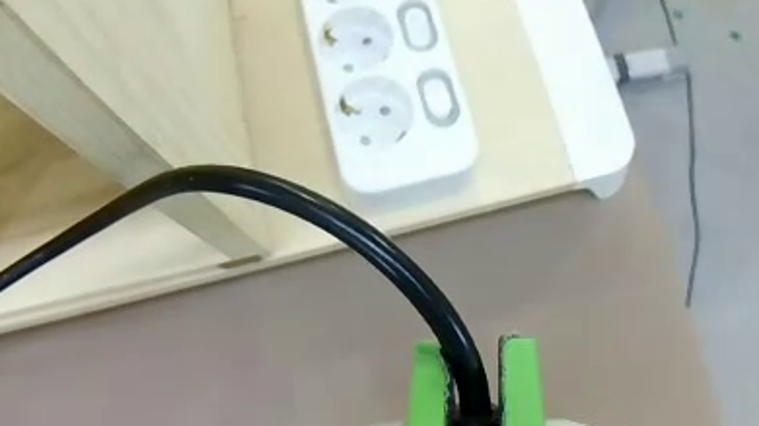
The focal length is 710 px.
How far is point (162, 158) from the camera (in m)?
0.191
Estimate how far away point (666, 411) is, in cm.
40.0
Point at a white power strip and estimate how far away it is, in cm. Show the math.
Pixel: (378, 71)
Endpoints: (312, 52), (440, 21)
Size in the image = sqrt((440 - 312)**2 + (52 - 21)**2) = 132 px
Real size ~ 6.8 cm
Depth = focal length * real size / size in the image = 710 * 6.8 / 132 = 36.6 cm
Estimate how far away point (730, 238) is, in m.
1.347
